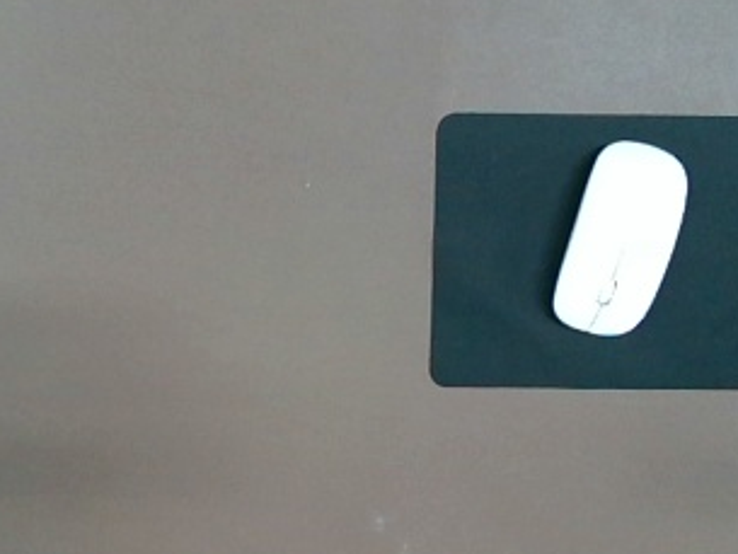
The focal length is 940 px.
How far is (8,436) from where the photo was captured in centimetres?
56.0

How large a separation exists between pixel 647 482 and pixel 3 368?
1.325ft

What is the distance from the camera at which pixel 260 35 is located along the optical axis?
54.1cm

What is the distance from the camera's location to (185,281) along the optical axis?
556 millimetres

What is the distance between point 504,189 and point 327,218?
0.344ft

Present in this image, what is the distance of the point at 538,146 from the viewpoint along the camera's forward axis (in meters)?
0.560

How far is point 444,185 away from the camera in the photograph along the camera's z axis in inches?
22.01

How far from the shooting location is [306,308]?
563mm

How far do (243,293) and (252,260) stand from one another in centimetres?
2.1

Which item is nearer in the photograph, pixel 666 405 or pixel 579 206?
pixel 579 206

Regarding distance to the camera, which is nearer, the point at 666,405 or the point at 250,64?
the point at 250,64

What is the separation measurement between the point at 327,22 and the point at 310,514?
29.5 cm

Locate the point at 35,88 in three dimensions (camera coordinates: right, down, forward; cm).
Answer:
(-19.4, -10.9, 53.5)

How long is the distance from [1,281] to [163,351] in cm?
10.6

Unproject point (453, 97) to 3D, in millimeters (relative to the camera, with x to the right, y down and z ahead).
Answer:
(48, -103, 553)

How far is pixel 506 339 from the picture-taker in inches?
22.58

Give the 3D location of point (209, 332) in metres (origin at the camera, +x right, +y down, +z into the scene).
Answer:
(-0.097, 0.034, 0.560)

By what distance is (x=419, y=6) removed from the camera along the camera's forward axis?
545 mm

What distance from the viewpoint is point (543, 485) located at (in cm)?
58.7

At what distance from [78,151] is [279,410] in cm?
19.5
